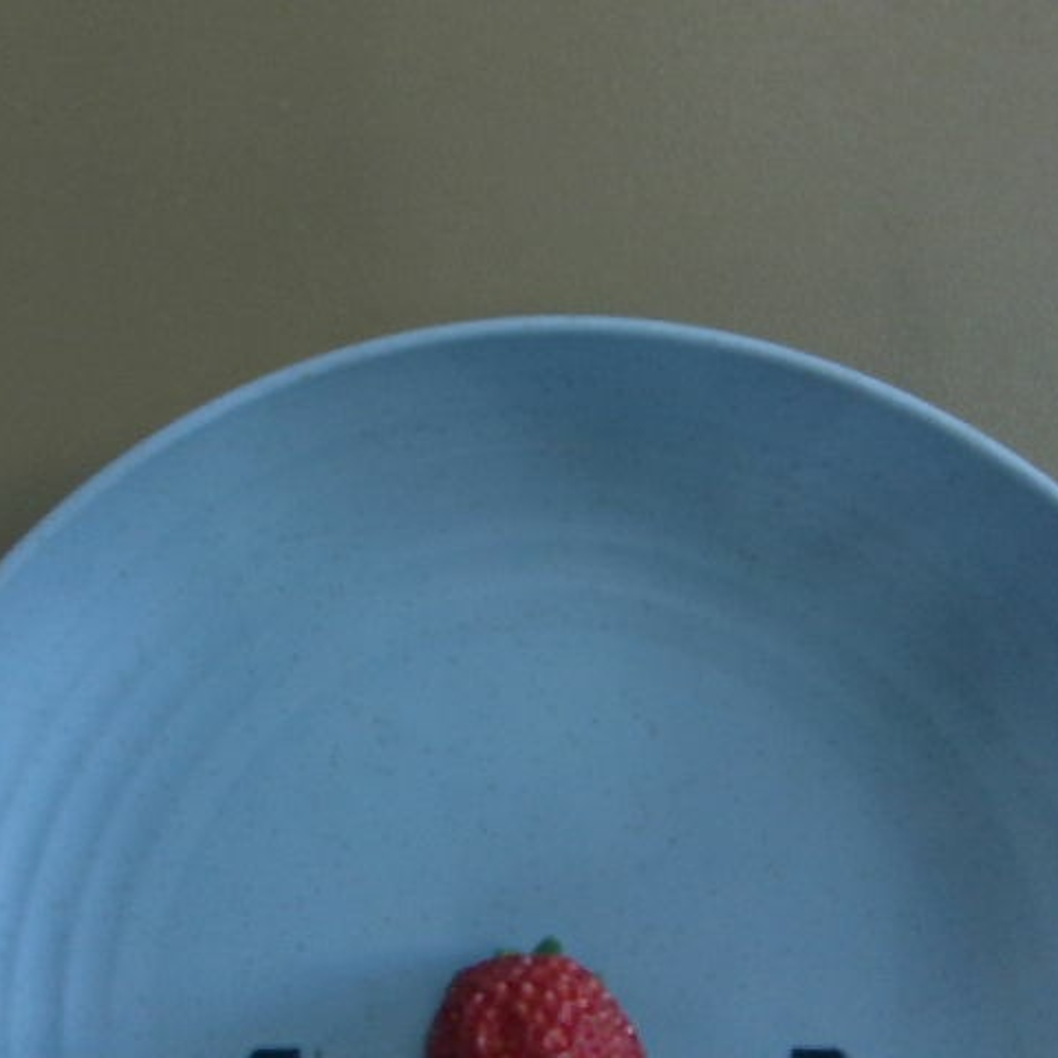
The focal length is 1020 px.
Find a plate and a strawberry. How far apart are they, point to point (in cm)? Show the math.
Plate: pixel (474, 664), depth ≈ 17.2 cm
Strawberry: pixel (534, 1012), depth ≈ 15.8 cm
Gap across the image ≈ 5.3 cm
Depth gap = 17.2 − 15.8 = 1.4 cm
Total distance = √(gap across the image² + depth gap²) = √(5.3² + 1.4²) = 5.5 cm
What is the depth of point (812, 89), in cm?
18.3
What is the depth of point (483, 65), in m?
0.19
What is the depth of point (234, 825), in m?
0.17
